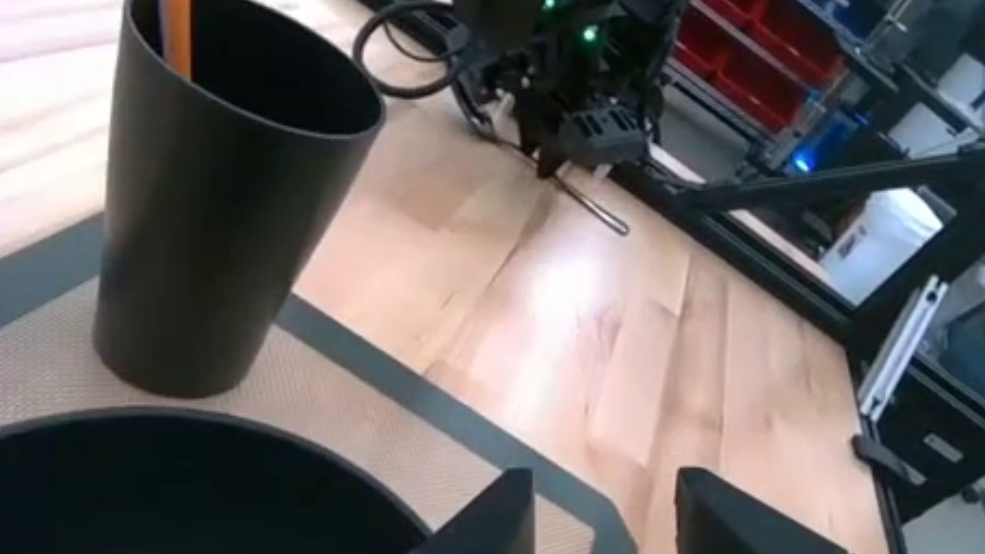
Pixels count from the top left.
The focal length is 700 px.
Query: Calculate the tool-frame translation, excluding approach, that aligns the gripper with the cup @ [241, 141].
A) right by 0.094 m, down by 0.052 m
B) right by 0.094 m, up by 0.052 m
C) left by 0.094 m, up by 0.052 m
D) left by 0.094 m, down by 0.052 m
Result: C
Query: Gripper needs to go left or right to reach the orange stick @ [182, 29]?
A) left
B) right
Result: A
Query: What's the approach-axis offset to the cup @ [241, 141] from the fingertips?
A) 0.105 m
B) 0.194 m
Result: A
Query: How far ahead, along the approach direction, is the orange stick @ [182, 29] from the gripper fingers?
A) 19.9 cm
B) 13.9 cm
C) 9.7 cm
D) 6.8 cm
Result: B
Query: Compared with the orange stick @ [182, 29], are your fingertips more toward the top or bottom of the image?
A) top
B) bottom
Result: B
